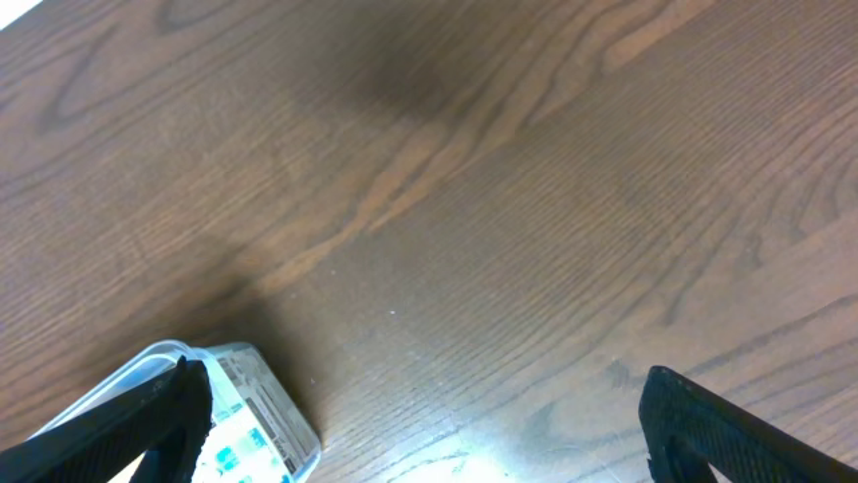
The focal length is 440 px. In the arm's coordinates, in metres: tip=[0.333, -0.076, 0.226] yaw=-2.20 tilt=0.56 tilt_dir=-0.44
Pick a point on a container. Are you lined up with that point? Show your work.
Container: at (260, 448)
Where the gripper would land: (461, 323)
Error right in the image ≈ -0.125 m
Error up in the image ≈ -0.077 m
Image right, in the arm's axes = (cos(yaw), sin(yaw)) = (cos(-2.20), sin(-2.20)) = (-0.589, -0.808)
Image up, in the arm's axes = (-sin(yaw), cos(yaw)) = (0.808, -0.589)
Move = error right · image right + error up · image up = -0.125 · (-0.589, -0.808) + (-0.077) · (0.808, -0.589) = (0.011, 0.146) m
Goal = tip + move = (0.333, -0.076) + (0.011, 0.146) = (0.344, 0.070) m
Distance to move = √(0.011² + 0.146²) = 0.146 m
Lined up (within 0.02 m)? 0.146 ≥ 0.02, so no
